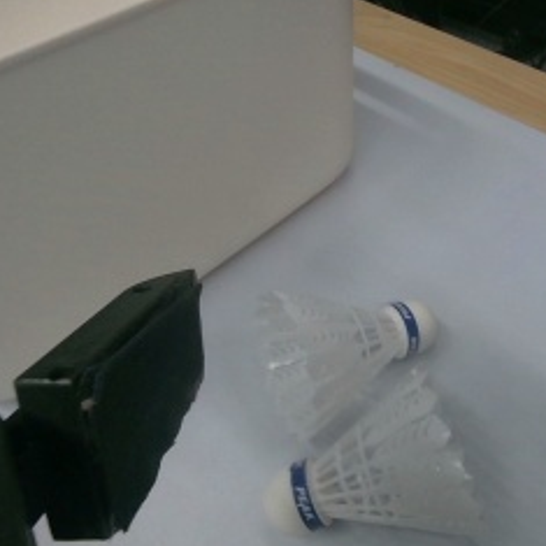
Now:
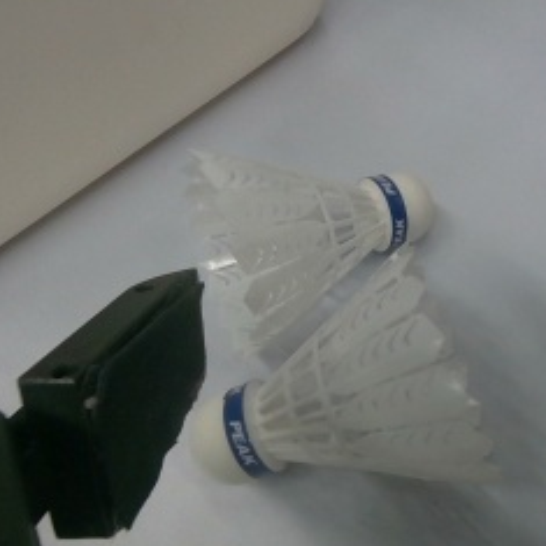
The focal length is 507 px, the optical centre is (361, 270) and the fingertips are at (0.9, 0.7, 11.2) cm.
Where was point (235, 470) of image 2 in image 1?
[299, 525]
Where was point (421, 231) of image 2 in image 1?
[429, 342]
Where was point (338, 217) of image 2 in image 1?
[370, 336]
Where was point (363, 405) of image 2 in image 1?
[393, 477]
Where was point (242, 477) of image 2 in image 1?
[304, 531]
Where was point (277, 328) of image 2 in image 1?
[327, 418]
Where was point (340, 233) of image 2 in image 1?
[370, 345]
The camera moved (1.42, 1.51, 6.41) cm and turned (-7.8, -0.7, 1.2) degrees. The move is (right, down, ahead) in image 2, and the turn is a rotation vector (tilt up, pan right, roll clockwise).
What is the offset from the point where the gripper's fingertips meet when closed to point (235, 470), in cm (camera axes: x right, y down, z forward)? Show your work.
In image 1: (299, 525)
Lens distortion: small
Without the rotation = (299, 525) rotated by (7.8, 0.7, -1.2) degrees = (313, 444)
Disparity in x = 313 - 235 = 78 px
Pixels from centre = 313 - 361 = -48 px
Depth = (focal length × move right - pixels from centre × move ahead) / disparity = (507 × 1.42 - (-48) × 6.41) / 78 = (719.94 - (-307.68)) / 78 = 1027.62 / 78 = 13.2 cm
Right of the camera = (x - centre x) × depth / focal length = (235 - 361) × 13.2 / 507 = -3.3 cm
Down from the camera = (y - centre y) × depth / focal length = (470 - 270) × 13.2 / 507 = 5.2 cm
From the fingertips = (right, down, depth) - fingertips = (-3.3, 5.2, 13.2) - (0.9, 0.7, 11.2) = (-4.2, 4.5, 2.0) cm
Between the fingers? no
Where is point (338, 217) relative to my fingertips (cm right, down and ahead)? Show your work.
In image 1: (370, 336)
Lens distortion: small
Without the rotation = (370, 336) rotated by (7.8, 0.7, -1.2) degrees = (377, 266)
Disparity in y = 266 - 217 = 49 px
Pixels from centre = 266 - 270 = -4 px
Depth = (focal length × move down - pixels from centre × move ahead) / disparity = (507 × 1.51 - (-4) × 6.41) / 49 = (765.57 - (-25.64)) / 49 = 791.21 / 49 = 16.1 cm
Right of the camera = (x - centre x) × depth / focal length = (338 - 361) × 16.1 / 507 = -0.7 cm
Down from the camera = (y - centre y) × depth / focal length = (217 - 270) × 16.1 / 507 = -1.7 cm
From the fingertips = (right, down, depth) - fingertips = (-0.7, -1.7, 16.1) - (0.9, 0.7, 11.2) = (-1.6, -2.4, 4.9) cm
Between the fingers? no
